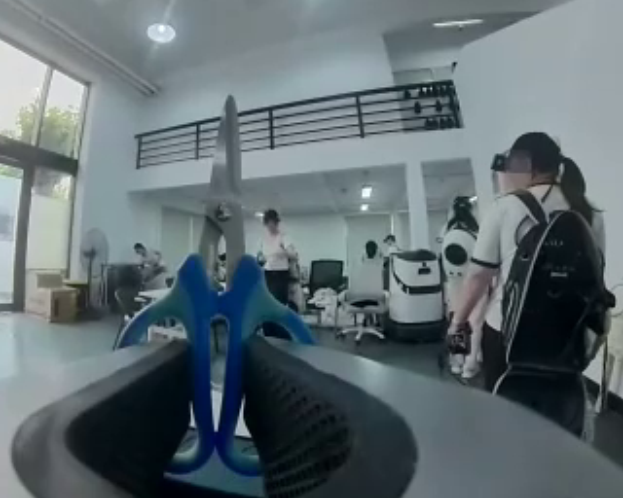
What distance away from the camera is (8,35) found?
216.4 centimetres

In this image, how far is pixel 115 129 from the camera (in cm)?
459.0

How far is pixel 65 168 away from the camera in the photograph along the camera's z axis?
3.779 metres

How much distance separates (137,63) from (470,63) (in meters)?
6.120

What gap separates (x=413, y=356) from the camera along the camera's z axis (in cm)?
311.2

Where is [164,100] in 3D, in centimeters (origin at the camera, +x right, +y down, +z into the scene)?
(-300.2, -314.2, 513.4)

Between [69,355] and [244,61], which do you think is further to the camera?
[244,61]

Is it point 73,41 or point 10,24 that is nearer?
point 10,24

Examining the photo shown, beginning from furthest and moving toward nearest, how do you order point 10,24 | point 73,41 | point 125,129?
point 125,129 > point 73,41 > point 10,24

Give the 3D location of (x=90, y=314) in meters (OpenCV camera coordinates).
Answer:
(-3.417, 1.206, 3.865)

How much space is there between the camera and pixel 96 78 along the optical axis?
3.950 meters

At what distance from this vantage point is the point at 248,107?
4.833 meters

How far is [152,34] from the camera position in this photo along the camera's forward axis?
12.087 feet

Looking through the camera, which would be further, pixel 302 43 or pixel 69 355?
pixel 302 43

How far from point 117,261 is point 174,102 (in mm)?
3537

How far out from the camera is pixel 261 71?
4.760m

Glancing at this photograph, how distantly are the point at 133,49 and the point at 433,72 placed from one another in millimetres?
6623

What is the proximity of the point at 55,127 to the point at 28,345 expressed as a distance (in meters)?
3.736

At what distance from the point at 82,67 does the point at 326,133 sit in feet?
15.463

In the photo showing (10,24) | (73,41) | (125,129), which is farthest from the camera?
(125,129)

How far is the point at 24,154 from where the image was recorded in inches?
117.24

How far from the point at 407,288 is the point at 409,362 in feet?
2.942

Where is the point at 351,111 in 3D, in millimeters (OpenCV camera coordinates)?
(732, -2186, 4571)
